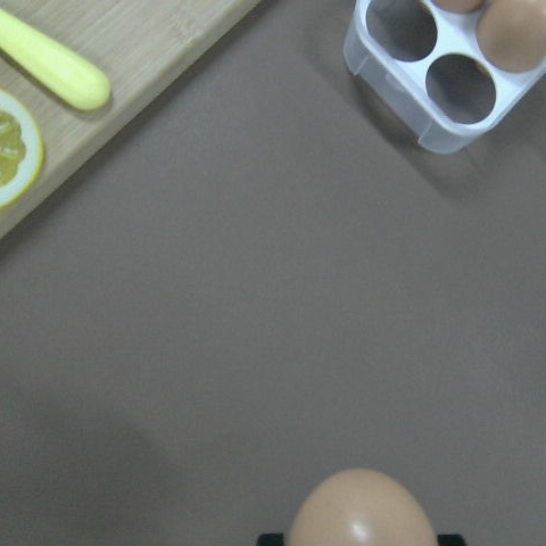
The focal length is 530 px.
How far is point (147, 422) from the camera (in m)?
0.27
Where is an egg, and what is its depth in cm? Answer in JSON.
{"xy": [360, 506], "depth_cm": 13.6}
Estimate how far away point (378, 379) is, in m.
0.29
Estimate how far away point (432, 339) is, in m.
0.31
